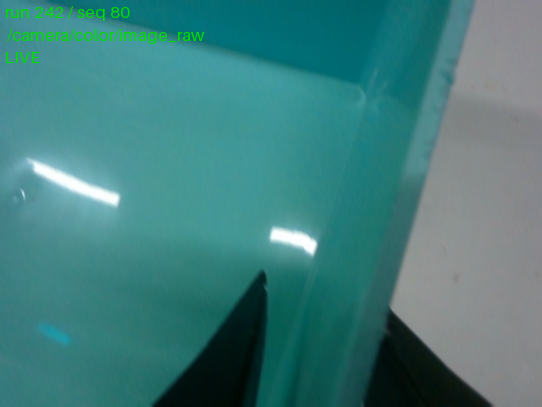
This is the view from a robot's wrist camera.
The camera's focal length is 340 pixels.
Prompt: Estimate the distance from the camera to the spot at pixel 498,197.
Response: Around 14.9 cm

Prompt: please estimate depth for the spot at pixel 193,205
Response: Around 15.5 cm

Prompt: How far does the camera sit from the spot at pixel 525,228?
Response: Around 14.5 cm

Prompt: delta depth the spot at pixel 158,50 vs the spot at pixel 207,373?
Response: Around 10.9 cm

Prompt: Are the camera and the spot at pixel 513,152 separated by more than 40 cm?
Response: No

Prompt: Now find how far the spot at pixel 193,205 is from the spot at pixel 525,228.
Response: Around 14.6 cm

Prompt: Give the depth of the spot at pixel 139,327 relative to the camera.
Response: Around 14.6 cm

